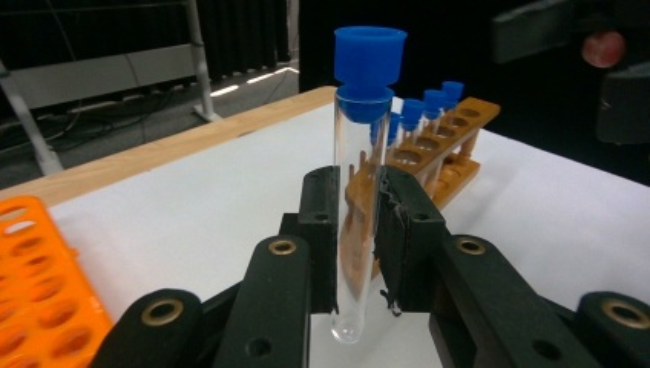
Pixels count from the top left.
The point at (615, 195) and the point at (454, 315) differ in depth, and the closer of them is the point at (454, 315).
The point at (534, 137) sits 35.1 in from the camera.
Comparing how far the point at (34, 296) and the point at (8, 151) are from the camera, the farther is the point at (8, 151).
